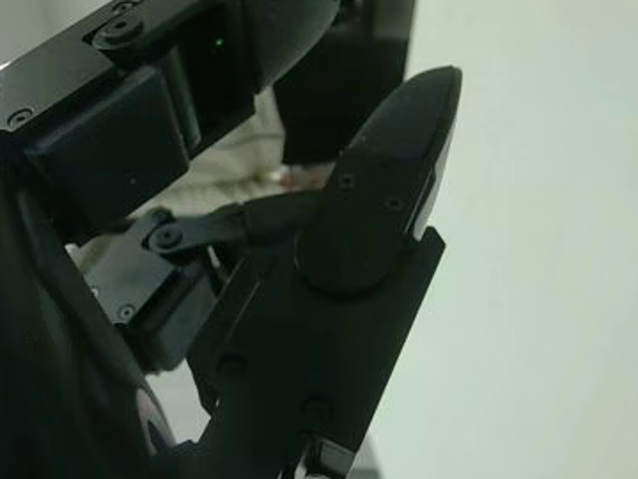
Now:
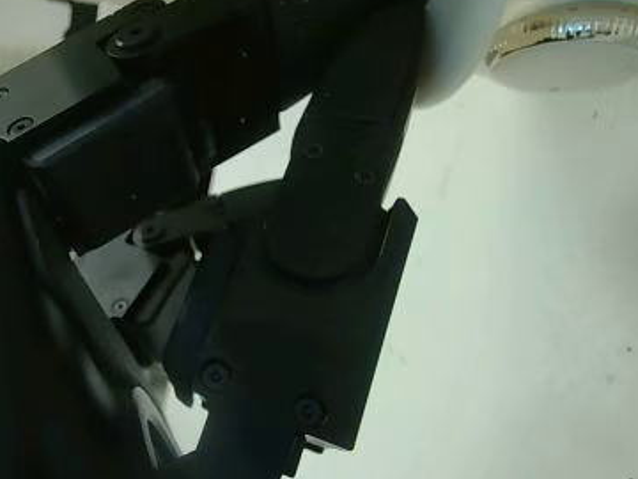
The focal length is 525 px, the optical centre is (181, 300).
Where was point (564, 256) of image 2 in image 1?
out of view
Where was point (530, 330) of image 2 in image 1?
out of view
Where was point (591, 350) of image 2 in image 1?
out of view
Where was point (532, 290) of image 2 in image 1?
out of view
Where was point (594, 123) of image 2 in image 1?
out of view
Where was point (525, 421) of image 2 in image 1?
out of view
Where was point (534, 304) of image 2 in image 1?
out of view
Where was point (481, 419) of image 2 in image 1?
out of view
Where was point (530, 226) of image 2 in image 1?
out of view
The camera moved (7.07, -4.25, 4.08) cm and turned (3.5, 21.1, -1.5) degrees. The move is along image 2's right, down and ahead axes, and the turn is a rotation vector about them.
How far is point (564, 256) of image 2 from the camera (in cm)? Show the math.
In image 1: out of view, so can't triangulate
Estimated depth ≈ 13.0 cm
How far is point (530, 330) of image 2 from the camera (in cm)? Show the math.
In image 1: out of view, so can't triangulate
Estimated depth ≈ 13.8 cm
